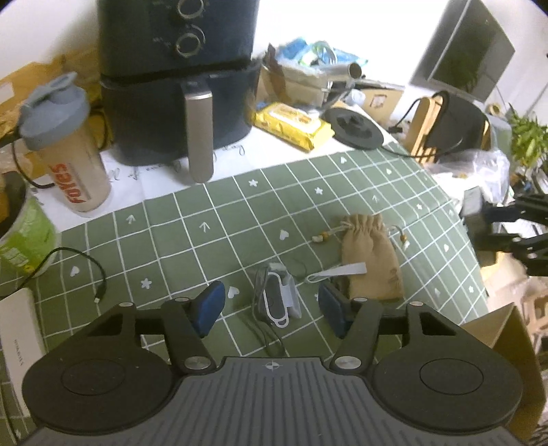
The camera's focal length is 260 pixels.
1. Depth reading at the point at (x=162, y=50)?
Roughly 242 millimetres.
2. Verify: the point at (x=421, y=210) has smaller depth from the camera than the point at (x=177, y=77).
no
3. At what distance from the camera does the point at (x=215, y=74) appear?
284 millimetres.
4. How far does the camera sit from the point at (x=97, y=112)?
418 millimetres, roughly.
5. How far away from the viewer does the point at (x=484, y=200) sit?
I'd say 184 millimetres.
6. Between the point at (x=421, y=210) and the point at (x=162, y=50), what's the distance?
My estimate is 514 millimetres.
7. Distance of the point at (x=391, y=290) from camera < 500 millimetres?
yes
